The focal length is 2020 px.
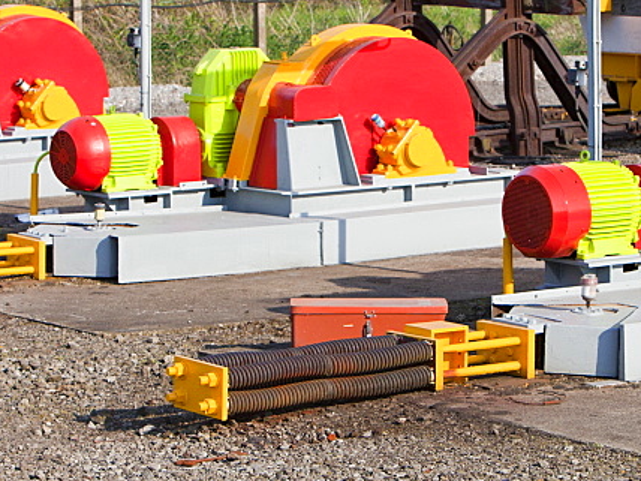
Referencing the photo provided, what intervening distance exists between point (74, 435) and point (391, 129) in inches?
214

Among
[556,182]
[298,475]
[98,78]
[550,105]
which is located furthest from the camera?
[550,105]

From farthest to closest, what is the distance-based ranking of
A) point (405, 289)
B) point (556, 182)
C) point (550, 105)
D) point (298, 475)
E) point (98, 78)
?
point (550, 105) → point (98, 78) → point (405, 289) → point (556, 182) → point (298, 475)

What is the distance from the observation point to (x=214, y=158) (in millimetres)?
13491

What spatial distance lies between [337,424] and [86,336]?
231cm

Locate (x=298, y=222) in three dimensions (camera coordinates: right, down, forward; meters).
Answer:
(-0.14, -0.11, 12.75)

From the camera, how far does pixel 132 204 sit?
1296 centimetres

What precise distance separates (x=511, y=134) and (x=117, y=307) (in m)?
6.86

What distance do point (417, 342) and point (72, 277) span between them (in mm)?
3674

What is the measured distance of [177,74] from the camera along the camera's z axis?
24.7m

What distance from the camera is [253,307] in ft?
37.1

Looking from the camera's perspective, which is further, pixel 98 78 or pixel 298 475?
pixel 98 78

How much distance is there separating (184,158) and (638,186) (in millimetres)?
3898

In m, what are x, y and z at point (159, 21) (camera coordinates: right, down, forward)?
(-2.02, -2.74, 25.42)

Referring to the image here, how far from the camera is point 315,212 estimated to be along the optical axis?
1305cm

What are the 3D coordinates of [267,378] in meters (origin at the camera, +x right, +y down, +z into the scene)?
(-0.23, 0.59, 8.64)

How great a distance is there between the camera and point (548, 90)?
76.9 feet

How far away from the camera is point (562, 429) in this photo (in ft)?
27.5

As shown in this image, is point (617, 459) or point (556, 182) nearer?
point (617, 459)

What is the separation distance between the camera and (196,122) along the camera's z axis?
13.6 meters

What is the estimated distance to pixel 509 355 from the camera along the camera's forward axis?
9533mm

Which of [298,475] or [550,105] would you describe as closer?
[298,475]

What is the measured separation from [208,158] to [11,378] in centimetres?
411
